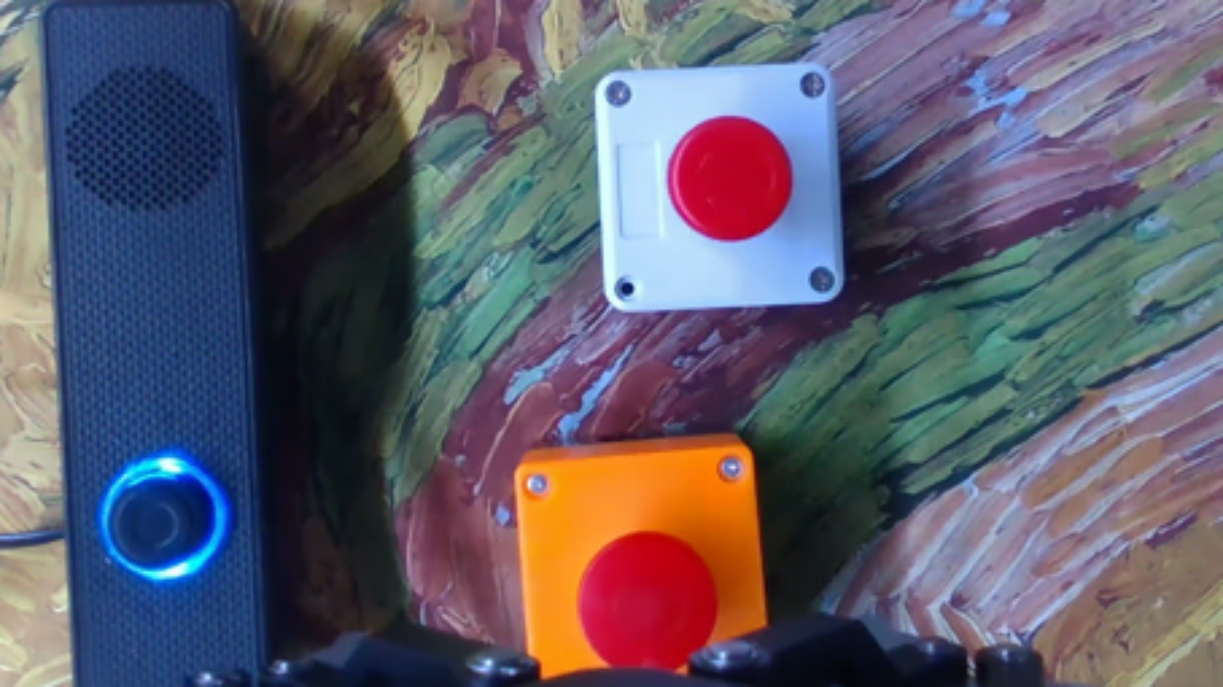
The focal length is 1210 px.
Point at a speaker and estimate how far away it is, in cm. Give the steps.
Location: (138, 49)
Edges: (60, 391), (256, 383)
Size in the image = √((256 − 60)² + (391 − 383)²) = 196 px
True size ≈ 5.7 cm
Depth = focal length × true size / size in the image = 1210 × 5.7 / 196 = 35.2 cm
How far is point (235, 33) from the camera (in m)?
0.368
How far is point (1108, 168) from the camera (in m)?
0.425
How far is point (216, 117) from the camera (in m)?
0.366
